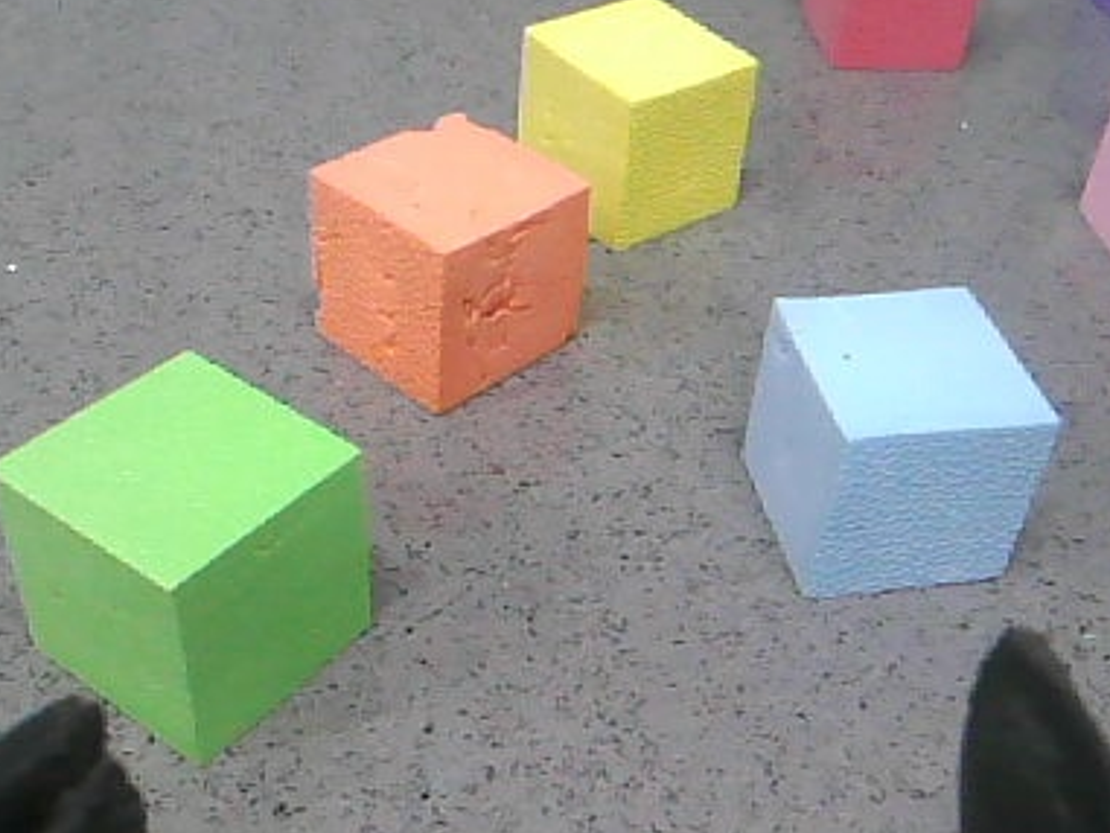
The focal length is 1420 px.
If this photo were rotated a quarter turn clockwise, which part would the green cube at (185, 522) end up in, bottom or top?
top

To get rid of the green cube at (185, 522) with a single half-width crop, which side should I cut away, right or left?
left

